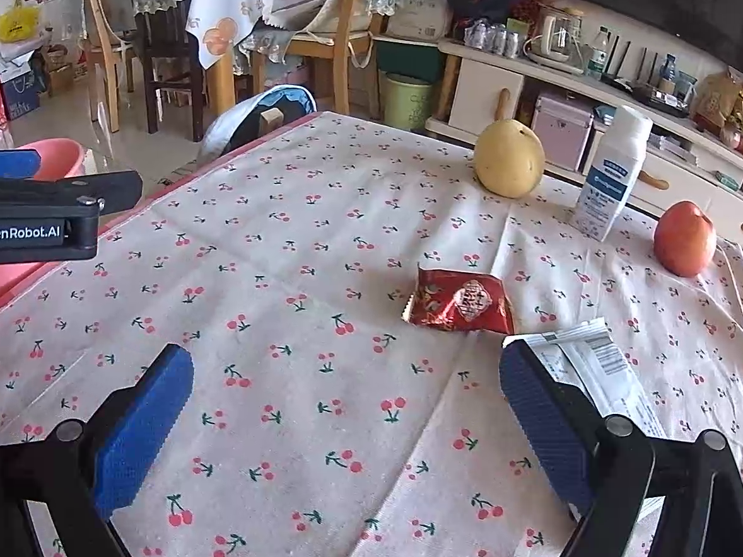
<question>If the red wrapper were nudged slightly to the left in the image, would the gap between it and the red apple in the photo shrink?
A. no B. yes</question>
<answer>A.</answer>
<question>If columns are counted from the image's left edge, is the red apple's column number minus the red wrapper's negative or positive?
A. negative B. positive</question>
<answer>B.</answer>
